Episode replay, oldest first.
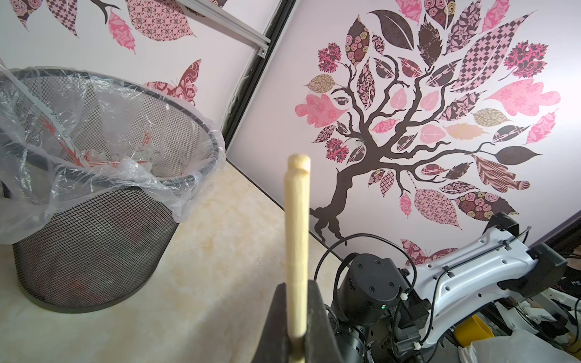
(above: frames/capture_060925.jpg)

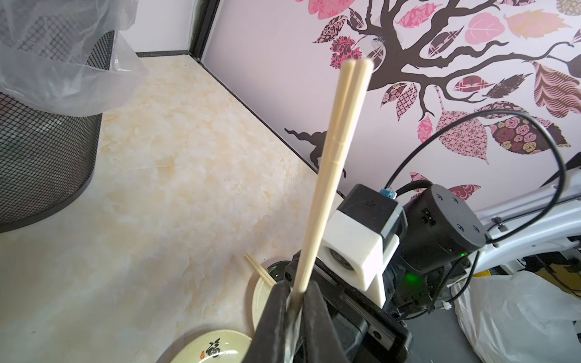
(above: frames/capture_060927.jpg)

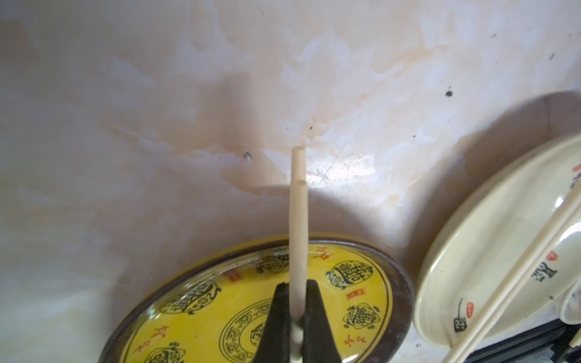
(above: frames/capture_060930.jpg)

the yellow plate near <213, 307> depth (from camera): 103 mm
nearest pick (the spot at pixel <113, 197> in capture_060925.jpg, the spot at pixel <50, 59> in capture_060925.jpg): The spot at pixel <113, 197> in capture_060925.jpg
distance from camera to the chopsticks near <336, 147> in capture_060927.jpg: 62 mm
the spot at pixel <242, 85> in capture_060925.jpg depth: 823 mm
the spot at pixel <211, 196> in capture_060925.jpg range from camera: 677 mm
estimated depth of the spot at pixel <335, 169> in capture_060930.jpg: 93 mm
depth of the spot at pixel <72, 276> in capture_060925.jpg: 294 mm
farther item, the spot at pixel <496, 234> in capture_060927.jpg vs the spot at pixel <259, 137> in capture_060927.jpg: The spot at pixel <259, 137> in capture_060927.jpg
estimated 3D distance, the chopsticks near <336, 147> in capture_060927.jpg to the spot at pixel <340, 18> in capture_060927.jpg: 624 mm
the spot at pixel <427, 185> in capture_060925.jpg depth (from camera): 699 mm
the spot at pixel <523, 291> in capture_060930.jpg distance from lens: 169 mm
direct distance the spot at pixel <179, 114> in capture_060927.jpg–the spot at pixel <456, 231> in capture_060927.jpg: 531 mm
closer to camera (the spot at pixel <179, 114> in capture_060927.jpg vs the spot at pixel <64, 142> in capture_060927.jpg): The spot at pixel <64, 142> in capture_060927.jpg
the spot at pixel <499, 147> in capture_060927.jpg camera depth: 540 mm
